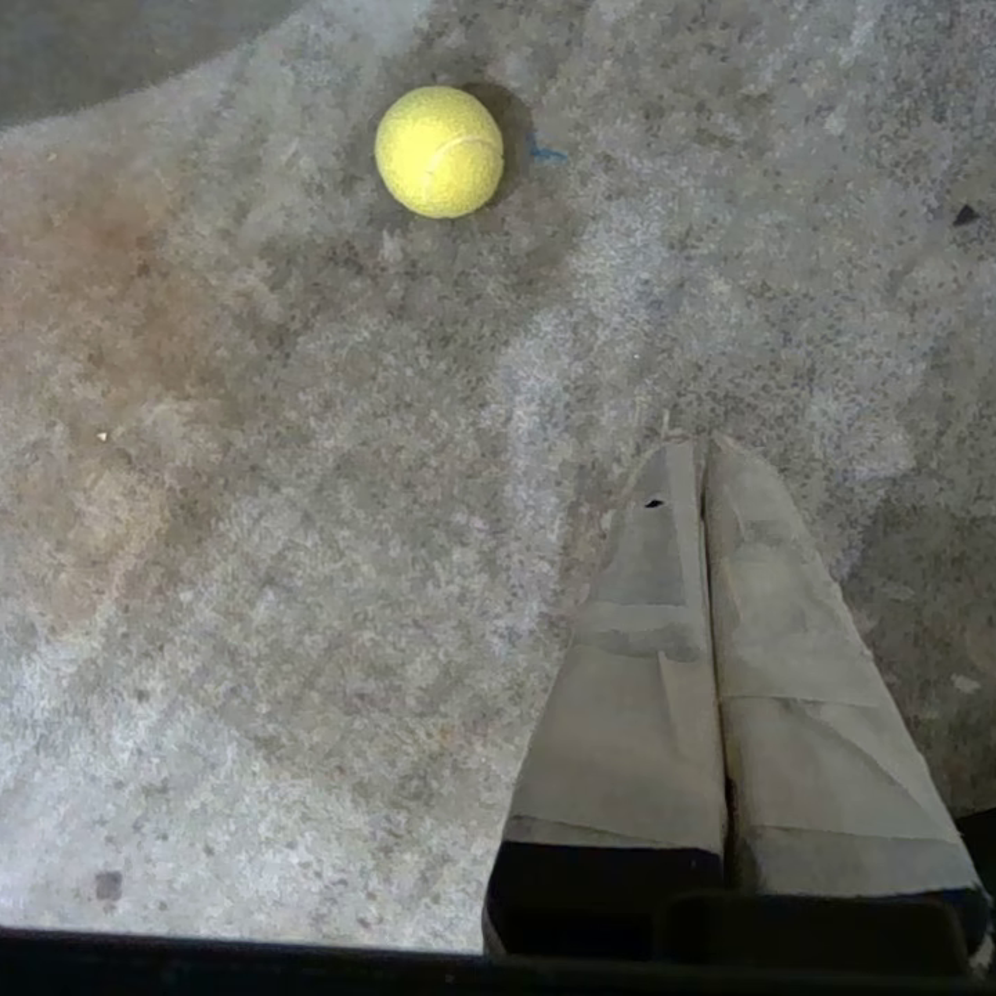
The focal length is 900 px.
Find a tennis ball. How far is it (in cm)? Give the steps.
Location: (436, 150)
Opposite edges: (439, 87), (439, 217)
Size in pixels = 217 − 87 = 130 px
Real size ≈ 6.3 cm
Distance = focal length × real size ÷ size in pixels = 900 × 6.3 ÷ 130 = 43.6 cm
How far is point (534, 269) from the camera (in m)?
0.518
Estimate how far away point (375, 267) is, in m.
0.519
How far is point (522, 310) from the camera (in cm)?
52.2
